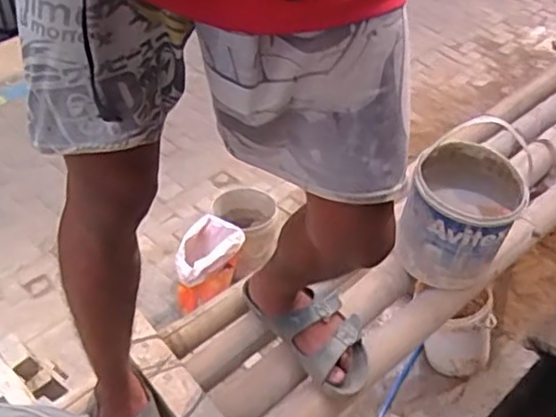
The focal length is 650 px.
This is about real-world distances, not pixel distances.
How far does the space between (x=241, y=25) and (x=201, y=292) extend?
198.3cm

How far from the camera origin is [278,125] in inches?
24.27

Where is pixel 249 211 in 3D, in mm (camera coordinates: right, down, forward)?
(-121, 13, 2719)

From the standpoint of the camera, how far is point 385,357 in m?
1.026

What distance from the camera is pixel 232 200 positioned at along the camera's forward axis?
2.719 m

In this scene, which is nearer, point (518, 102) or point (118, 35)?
point (118, 35)

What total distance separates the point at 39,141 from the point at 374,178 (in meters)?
0.306

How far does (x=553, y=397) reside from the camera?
99.01 inches

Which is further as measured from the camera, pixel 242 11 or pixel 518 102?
pixel 518 102

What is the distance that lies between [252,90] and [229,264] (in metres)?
1.932

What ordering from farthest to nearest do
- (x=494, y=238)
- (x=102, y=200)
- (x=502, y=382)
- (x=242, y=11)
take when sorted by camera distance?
1. (x=502, y=382)
2. (x=494, y=238)
3. (x=102, y=200)
4. (x=242, y=11)

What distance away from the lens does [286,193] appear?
297.2cm

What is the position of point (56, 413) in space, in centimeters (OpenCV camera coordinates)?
(-26.1, 24.2, 76.1)

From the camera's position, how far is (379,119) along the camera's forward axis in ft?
1.930

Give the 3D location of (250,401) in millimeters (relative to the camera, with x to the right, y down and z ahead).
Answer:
(-40, 285, 961)

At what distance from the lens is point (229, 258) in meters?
2.449

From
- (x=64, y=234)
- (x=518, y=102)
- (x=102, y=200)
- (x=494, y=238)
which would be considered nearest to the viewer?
(x=102, y=200)

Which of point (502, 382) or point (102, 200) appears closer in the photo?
point (102, 200)

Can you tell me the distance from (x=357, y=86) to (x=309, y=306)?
0.482m

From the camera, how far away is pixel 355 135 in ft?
1.939

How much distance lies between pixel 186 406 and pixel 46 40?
1.843 ft

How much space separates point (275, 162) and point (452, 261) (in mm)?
488

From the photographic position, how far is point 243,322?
3.493 feet
